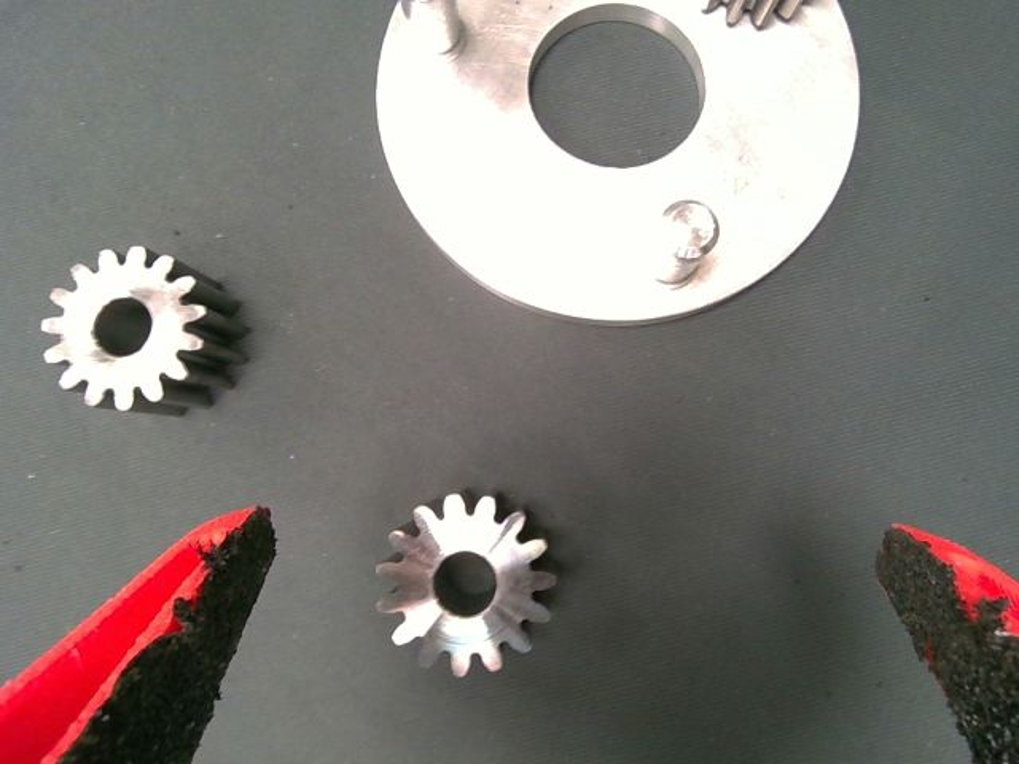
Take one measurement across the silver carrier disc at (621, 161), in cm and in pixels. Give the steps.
True size ≈ 13.0 cm
Opposite edges: (389, 161), (849, 161)
Size in pixels = 849 − 389 = 460 px
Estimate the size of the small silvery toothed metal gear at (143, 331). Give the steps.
True size ≈ 4.0 cm
Opposite edges: (138, 409), (150, 252)
Size in pixels = √((150 − 138)² + (409 − 252)²) = 157 px
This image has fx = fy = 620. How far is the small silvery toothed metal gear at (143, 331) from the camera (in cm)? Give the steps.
Depth = focal length × true size ÷ size in pixels = 620 × 4.0 ÷ 157 = 15.8 cm
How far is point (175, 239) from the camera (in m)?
0.181
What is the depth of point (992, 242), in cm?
17.0
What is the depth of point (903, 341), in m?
0.167
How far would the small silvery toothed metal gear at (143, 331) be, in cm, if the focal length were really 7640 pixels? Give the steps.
Depth = focal length × true size ÷ size in pixels = 7640 × 4.0 ÷ 157 = 194.6 cm
